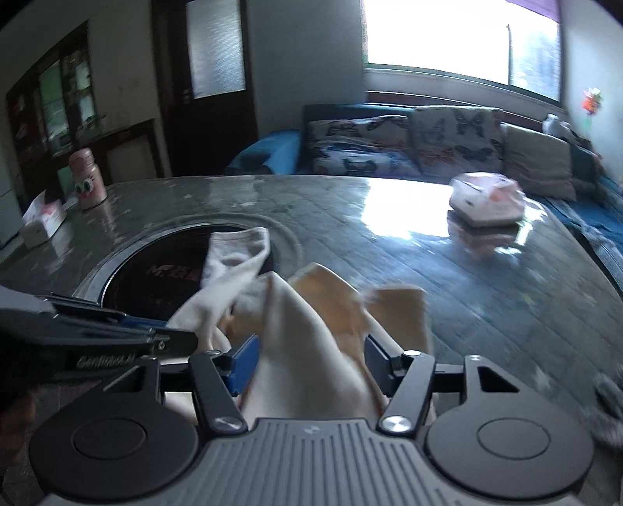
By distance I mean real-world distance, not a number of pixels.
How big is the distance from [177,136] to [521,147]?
8.798 ft

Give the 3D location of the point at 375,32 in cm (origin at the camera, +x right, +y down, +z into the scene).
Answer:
(57.4, -209.7, 188.5)

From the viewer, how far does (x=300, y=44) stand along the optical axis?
1.540 metres

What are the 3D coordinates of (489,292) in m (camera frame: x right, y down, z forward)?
(0.193, 0.026, 0.271)

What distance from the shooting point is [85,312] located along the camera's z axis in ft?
0.474

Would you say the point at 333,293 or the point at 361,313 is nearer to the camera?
the point at 361,313

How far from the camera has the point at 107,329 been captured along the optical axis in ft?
0.369

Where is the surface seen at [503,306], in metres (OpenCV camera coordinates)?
(0.201, 0.040, 0.253)

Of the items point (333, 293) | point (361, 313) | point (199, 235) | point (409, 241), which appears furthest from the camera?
point (199, 235)

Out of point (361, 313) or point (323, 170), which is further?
point (323, 170)

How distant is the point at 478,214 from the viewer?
0.370m

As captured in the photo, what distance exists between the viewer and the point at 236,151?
219.8 cm

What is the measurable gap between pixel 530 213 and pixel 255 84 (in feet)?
6.445

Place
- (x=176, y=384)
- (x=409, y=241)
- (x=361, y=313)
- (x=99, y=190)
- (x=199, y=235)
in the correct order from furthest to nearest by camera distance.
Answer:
(x=99, y=190), (x=199, y=235), (x=409, y=241), (x=361, y=313), (x=176, y=384)

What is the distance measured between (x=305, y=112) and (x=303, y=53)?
0.449 m

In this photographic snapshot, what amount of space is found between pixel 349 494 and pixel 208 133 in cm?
258.3

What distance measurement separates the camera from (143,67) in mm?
1683

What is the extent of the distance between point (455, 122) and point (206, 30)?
212.2 centimetres

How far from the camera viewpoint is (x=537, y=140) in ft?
4.374

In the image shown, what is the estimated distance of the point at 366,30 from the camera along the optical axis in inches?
74.52

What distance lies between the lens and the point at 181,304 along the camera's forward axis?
0.287 meters

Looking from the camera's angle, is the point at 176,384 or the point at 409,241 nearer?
the point at 176,384

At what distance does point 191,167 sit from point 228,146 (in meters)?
0.439
